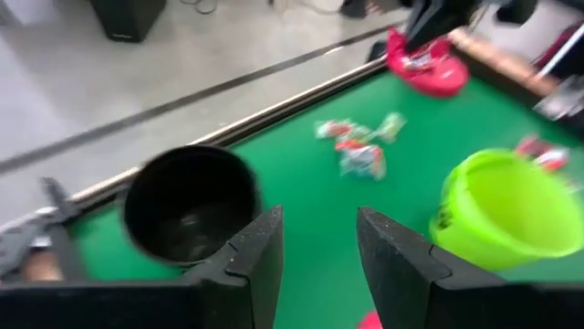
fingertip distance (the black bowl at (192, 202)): 34 cm.
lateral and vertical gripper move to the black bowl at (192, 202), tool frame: Left 15 cm / down 13 cm.
